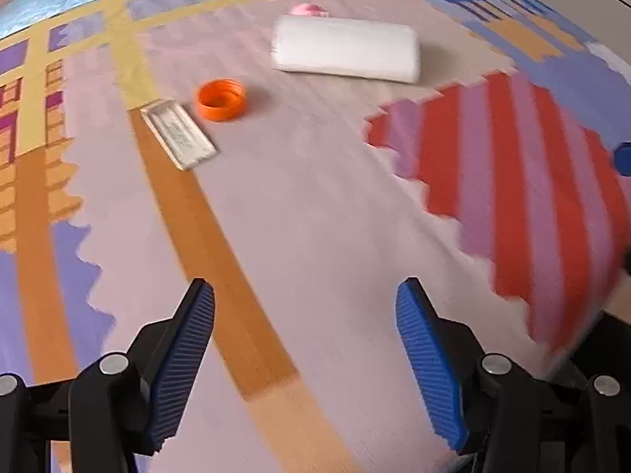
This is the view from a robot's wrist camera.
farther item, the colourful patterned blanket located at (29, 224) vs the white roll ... white roll
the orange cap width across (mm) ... 32
